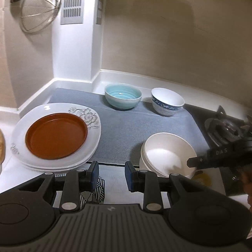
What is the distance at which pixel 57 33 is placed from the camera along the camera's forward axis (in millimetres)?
370

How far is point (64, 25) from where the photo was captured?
35.2cm

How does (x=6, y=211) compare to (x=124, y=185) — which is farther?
(x=124, y=185)

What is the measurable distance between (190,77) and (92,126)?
510 millimetres

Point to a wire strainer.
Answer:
(38, 15)

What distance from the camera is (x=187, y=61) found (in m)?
0.55

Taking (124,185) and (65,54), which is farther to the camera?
(65,54)

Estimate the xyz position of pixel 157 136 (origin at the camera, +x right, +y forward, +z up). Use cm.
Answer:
(7.0, 31.0, -2.3)

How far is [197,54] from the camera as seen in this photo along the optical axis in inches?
20.42

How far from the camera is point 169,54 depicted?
53.8 centimetres

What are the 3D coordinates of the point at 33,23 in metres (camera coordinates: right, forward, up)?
(-0.225, 0.239, 0.266)

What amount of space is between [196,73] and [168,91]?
0.22 m

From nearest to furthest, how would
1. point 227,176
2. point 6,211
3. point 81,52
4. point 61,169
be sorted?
point 6,211 → point 61,169 → point 227,176 → point 81,52

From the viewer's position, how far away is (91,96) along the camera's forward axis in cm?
47.9

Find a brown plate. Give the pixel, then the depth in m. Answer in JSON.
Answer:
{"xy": [56, 135], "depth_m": 0.306}

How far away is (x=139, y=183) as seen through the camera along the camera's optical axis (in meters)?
0.10

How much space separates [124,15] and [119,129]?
451 mm

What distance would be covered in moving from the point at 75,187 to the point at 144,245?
5.2 centimetres

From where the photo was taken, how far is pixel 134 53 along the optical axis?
547 mm
